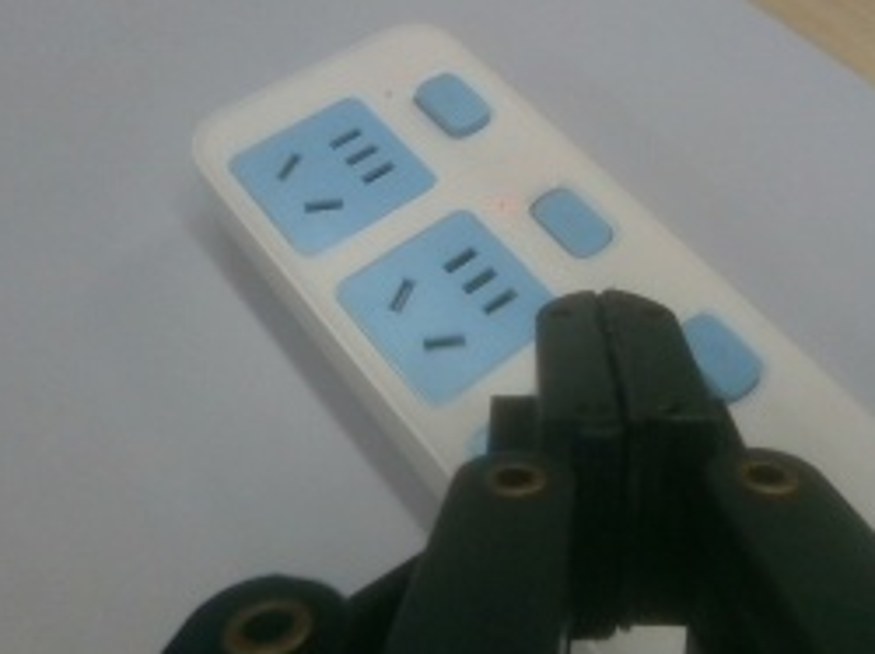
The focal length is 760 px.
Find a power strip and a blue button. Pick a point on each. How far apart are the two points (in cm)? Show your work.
Power strip: at (425, 215), depth ≈ 16.6 cm
Blue button: at (565, 215), depth ≈ 16.9 cm
Difference across the image ≈ 3.1 cm
Depth difference = 16.9 - 16.6 = 0.3 cm
Total distance = √(difference across the image² + depth difference²) = √(3.1² + 0.3²) = 3.1 cm
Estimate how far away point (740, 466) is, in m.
0.074
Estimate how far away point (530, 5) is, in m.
0.245
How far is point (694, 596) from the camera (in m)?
0.077
